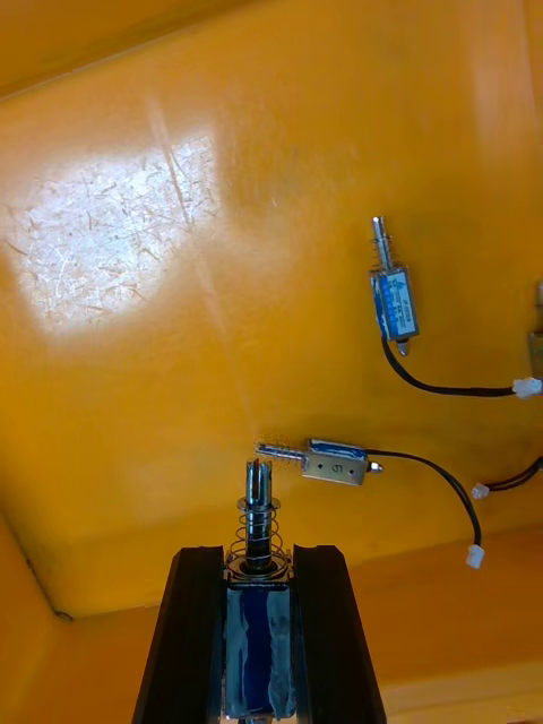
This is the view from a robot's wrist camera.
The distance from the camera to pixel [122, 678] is 22.2 centimeters.
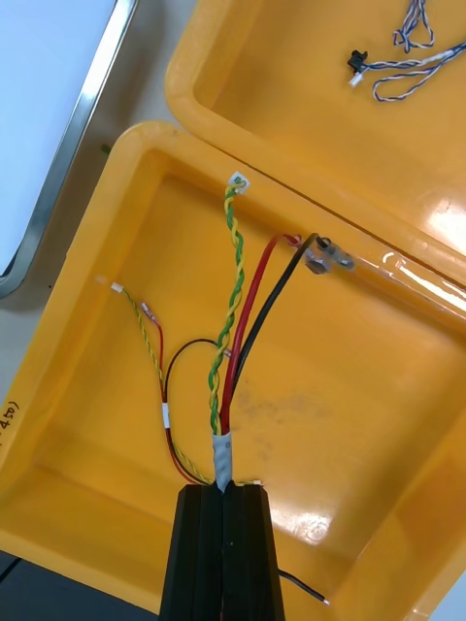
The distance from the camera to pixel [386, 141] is 26.9 centimeters.
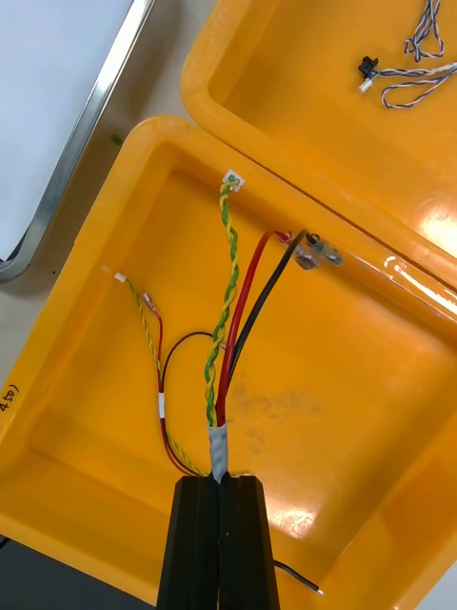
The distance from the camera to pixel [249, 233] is 28.3 centimeters.
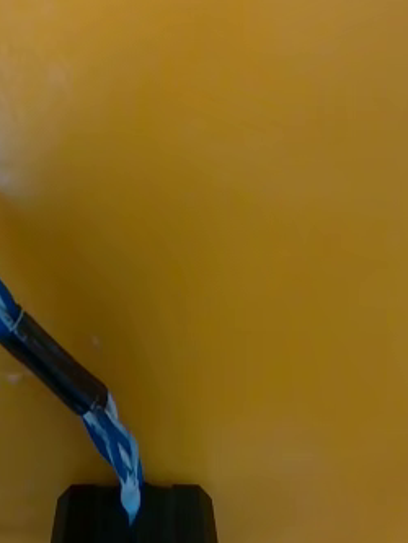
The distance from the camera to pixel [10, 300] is 8.8 centimeters.
